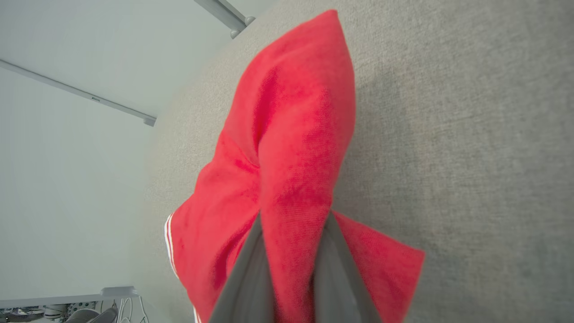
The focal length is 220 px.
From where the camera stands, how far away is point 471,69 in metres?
0.109

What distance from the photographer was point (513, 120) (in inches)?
3.72

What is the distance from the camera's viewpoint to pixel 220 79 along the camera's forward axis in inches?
12.63

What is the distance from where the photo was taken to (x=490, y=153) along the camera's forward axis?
0.319 ft

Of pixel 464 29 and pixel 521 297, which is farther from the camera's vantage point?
pixel 464 29

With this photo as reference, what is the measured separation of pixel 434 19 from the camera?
12.7cm

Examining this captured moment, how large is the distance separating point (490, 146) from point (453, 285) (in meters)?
0.065

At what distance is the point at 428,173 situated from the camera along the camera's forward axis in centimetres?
11.2

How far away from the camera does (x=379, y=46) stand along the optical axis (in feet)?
0.481

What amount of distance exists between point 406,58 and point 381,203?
8.8 centimetres

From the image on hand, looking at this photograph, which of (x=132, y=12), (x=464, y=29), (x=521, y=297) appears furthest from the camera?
(x=132, y=12)

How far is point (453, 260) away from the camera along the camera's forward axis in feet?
0.325

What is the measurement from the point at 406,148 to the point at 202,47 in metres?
0.862

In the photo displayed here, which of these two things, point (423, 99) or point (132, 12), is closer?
point (423, 99)

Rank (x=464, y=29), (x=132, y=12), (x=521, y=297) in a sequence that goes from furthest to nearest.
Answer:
(x=132, y=12), (x=464, y=29), (x=521, y=297)

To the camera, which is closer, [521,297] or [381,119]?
[521,297]

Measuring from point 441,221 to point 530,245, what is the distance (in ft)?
0.105

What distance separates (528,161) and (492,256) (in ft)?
0.140

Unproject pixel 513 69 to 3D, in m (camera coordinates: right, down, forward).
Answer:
(0.104, -0.043, 0.098)

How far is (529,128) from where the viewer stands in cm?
9.0

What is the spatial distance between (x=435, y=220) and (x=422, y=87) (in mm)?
72

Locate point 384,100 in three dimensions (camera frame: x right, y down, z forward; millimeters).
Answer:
(59, -37, 135)

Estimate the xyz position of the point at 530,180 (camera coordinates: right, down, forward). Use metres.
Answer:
(0.100, 0.008, 0.087)
